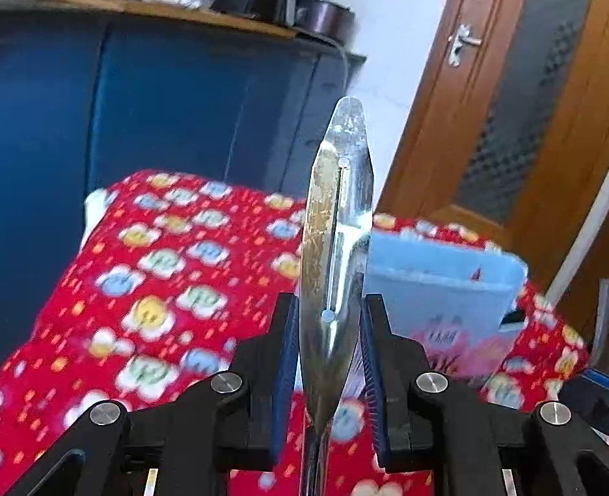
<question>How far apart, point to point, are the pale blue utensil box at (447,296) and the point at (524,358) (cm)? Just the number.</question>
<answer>22.2</answer>
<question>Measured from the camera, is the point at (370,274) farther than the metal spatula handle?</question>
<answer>Yes</answer>
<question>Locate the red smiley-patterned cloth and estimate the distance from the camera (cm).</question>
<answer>(161,276), 34.1 centimetres</answer>
